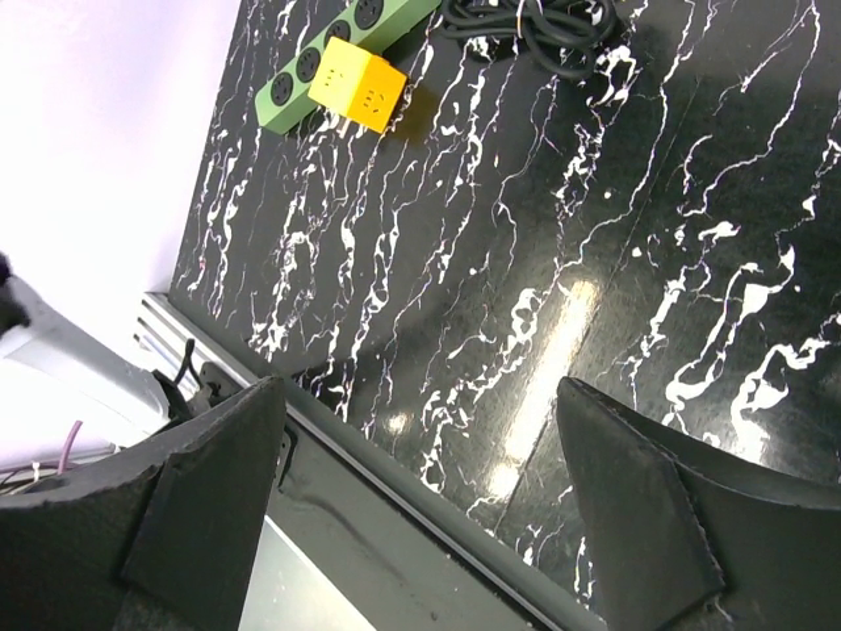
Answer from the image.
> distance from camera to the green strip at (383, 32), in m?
roughly 0.489 meters
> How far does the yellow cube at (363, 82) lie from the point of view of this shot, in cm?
roughly 46.1 centimeters
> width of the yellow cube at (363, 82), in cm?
roughly 8.0 centimeters
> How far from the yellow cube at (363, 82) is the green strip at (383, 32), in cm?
roughly 7.0 centimeters
